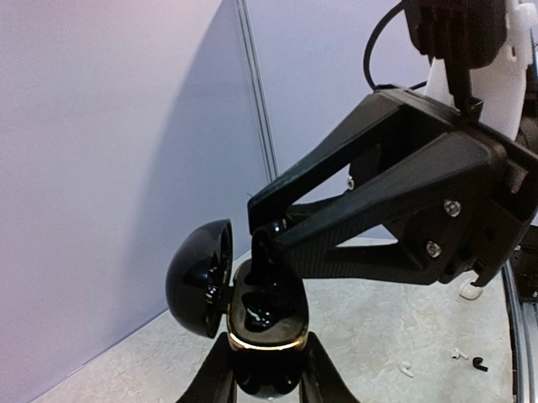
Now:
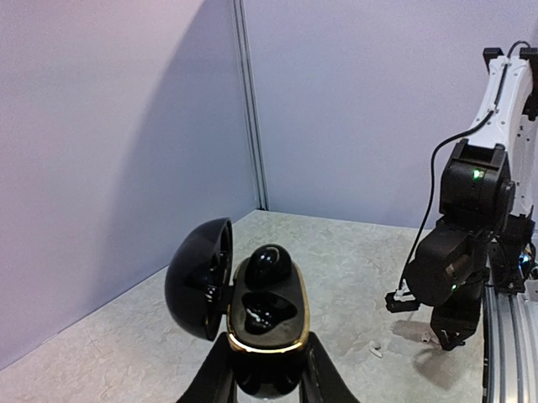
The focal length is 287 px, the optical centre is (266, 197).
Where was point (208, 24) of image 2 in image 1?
[217, 47]
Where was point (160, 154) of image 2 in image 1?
[178, 181]
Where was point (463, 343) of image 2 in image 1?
[491, 357]
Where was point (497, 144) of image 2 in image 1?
moved
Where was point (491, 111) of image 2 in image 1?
moved
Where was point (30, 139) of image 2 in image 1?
[46, 174]
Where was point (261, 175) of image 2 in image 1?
hidden
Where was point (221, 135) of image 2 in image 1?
[237, 158]
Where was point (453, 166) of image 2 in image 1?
moved
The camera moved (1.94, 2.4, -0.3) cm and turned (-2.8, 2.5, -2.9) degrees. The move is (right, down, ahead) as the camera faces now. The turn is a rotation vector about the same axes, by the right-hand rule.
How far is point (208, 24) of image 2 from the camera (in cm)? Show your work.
Match in image 1: (217, 47)
Lens distortion: too large to triangulate
Depth by eye ≈ 75.4 cm
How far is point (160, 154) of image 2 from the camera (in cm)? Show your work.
Match in image 1: (178, 181)
Lens distortion: too large to triangulate
Depth by eye ≈ 67.7 cm
